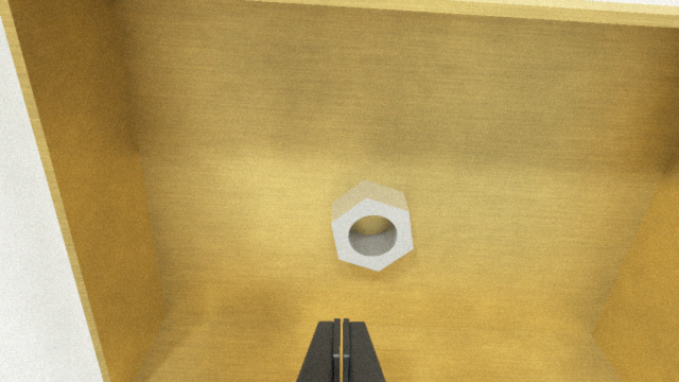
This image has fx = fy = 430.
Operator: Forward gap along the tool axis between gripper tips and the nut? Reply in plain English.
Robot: Moving straight along its axis, the tool tip reaches the level of the nut after 0.081 m.
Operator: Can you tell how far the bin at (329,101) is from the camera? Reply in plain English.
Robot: The distance between the lens and the bin is 0.206 m.
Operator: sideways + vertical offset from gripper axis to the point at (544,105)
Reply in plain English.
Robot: The planar move that aligns the end effector with the point at (544,105) is 0.096 m right and 0.062 m up.
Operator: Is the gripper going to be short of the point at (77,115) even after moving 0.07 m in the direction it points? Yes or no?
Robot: no
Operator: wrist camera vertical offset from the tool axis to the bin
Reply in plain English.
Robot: The up/down offset of the bin from the tool axis, in the gripper's frame, is 0.063 m up.
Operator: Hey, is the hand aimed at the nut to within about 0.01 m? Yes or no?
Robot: no
